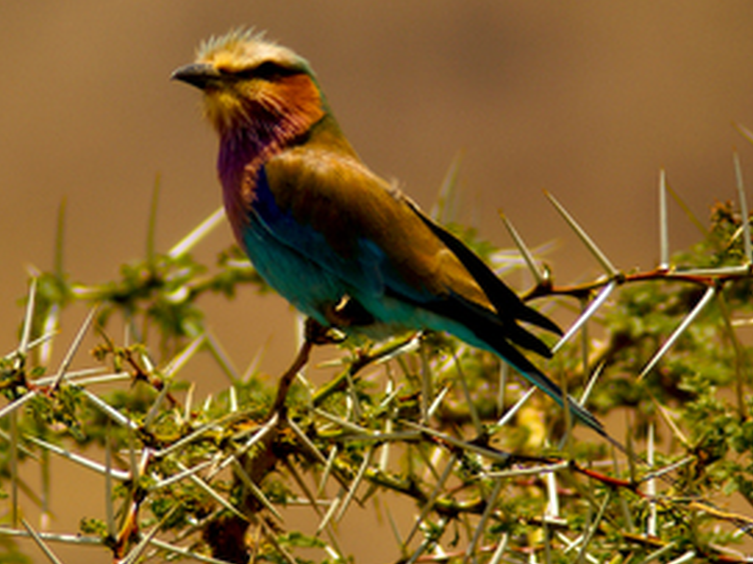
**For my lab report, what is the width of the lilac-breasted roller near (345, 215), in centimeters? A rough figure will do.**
8 cm

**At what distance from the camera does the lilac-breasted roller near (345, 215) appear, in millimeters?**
822 mm

